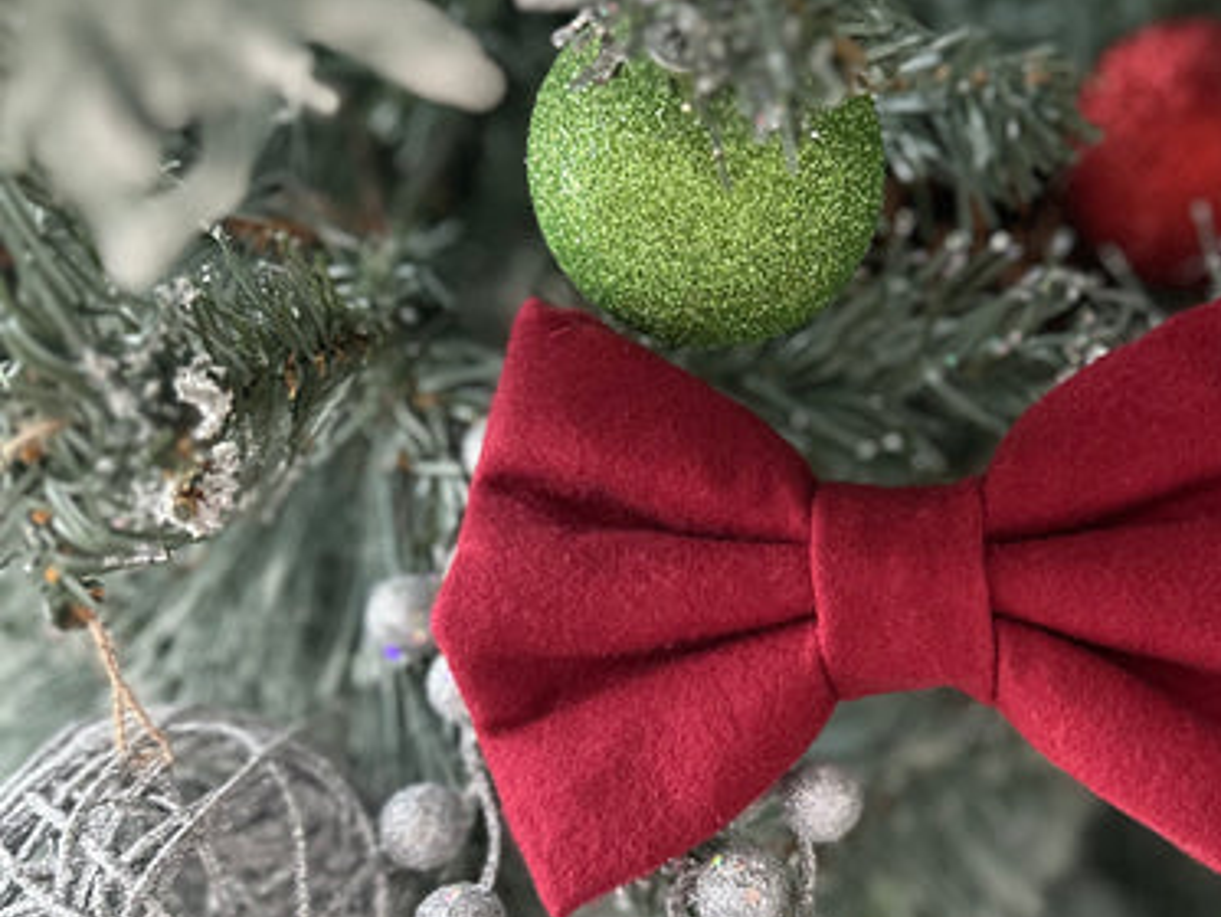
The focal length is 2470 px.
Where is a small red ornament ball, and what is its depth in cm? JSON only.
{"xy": [1189, 142], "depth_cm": 41.9}
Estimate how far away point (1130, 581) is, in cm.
35.8
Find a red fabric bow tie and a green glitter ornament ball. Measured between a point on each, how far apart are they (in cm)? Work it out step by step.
Red fabric bow tie: at (986, 587), depth ≈ 35.5 cm
Green glitter ornament ball: at (698, 201), depth ≈ 34.5 cm
Offset in the image plane ≈ 6.8 cm
Depth offset = 35.5 - 34.5 = 1.0 cm
Total distance = √(offset in the image plane² + depth offset²) = √(6.8² + 1.0²) = 6.9 cm
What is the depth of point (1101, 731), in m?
0.356
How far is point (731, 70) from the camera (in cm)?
31.4
